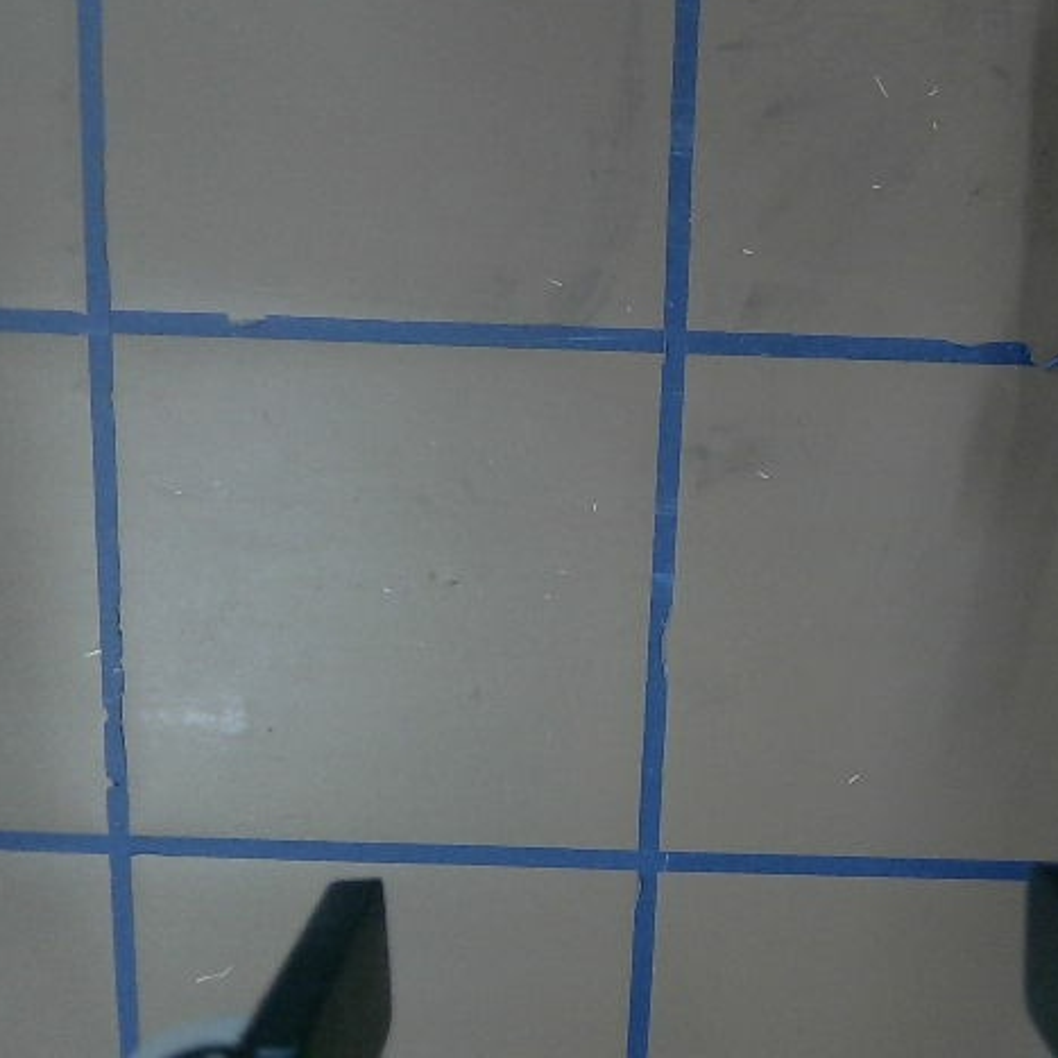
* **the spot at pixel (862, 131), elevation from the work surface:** 0 millimetres
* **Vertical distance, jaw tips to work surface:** 305 millimetres
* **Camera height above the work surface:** 452 millimetres
